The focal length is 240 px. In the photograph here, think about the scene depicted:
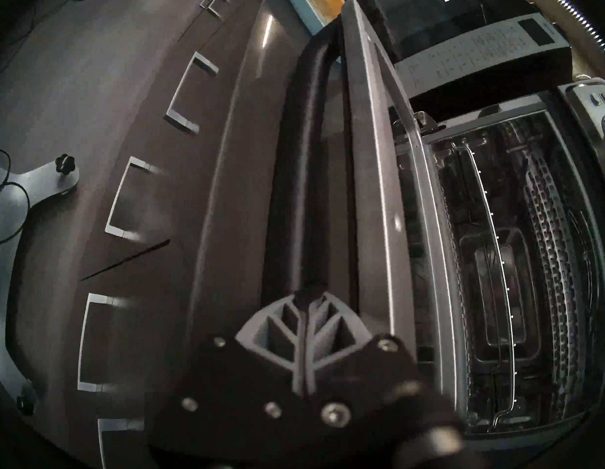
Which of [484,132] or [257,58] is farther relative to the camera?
[484,132]

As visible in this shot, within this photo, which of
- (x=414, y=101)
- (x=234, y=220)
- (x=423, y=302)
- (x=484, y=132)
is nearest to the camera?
(x=234, y=220)

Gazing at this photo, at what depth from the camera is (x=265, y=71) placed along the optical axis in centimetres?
16.3

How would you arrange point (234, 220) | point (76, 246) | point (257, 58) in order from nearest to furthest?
point (234, 220), point (257, 58), point (76, 246)

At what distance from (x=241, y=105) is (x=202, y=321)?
121 millimetres

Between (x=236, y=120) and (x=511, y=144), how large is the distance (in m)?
0.313

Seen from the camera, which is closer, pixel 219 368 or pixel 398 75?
pixel 219 368

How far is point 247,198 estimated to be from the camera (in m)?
0.127

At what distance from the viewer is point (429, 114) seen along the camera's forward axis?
299mm

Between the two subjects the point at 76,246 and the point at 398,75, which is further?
the point at 76,246

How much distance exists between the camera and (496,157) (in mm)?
255

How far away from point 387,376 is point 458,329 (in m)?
0.190

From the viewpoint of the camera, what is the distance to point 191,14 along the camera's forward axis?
3.624 ft

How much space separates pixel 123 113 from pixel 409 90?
1003 mm

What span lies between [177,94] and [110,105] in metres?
0.874

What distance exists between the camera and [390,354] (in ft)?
0.228

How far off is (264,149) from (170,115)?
0.138 metres

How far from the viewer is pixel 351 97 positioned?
14.4 centimetres

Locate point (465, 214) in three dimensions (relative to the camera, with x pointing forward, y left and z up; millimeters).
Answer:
(266, -193, 23)

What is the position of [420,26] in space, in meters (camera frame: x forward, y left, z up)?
(0.316, -0.189, 0.333)

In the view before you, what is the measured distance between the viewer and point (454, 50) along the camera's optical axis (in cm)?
26.7

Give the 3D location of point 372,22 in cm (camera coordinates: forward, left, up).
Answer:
(39.4, -13.6, 40.8)

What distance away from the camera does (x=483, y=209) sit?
247mm
